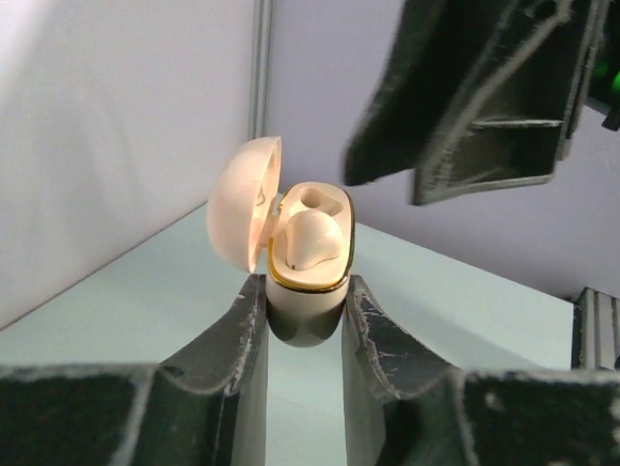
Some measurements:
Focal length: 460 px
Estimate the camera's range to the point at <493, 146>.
6.9 in
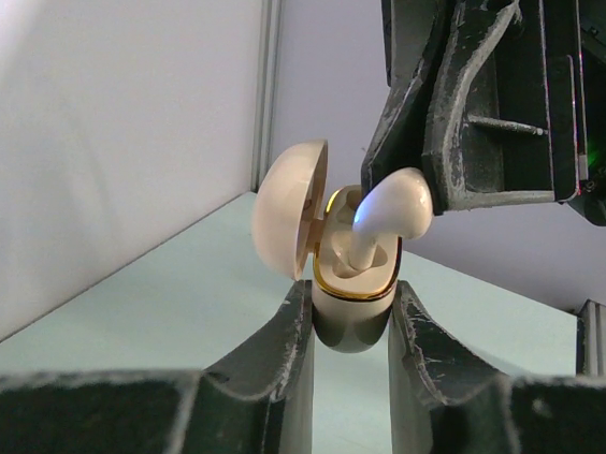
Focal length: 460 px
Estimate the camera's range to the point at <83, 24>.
23.1 in
